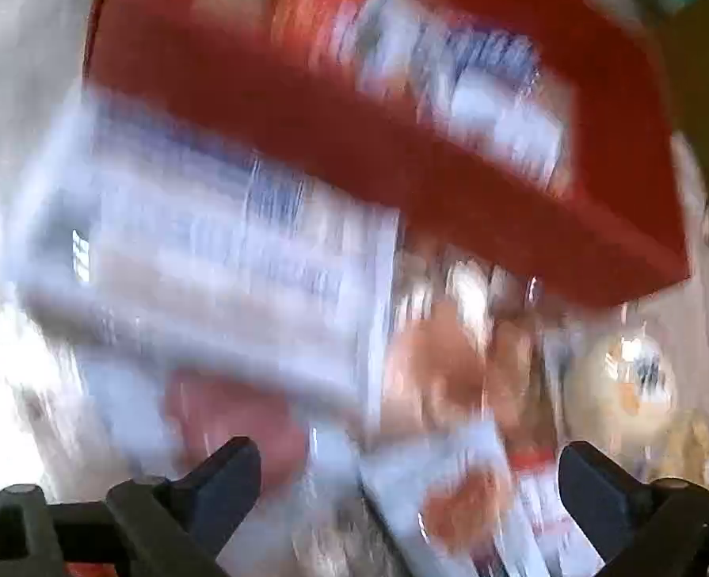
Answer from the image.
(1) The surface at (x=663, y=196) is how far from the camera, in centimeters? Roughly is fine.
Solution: 28cm
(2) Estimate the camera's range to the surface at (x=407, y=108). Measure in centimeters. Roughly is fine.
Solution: 20cm
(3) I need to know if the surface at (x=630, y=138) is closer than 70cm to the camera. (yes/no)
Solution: Yes
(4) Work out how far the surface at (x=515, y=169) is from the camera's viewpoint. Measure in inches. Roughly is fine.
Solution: 8in
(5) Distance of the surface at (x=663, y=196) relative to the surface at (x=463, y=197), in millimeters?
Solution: 132mm
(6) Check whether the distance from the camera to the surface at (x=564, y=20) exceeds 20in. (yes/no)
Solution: No
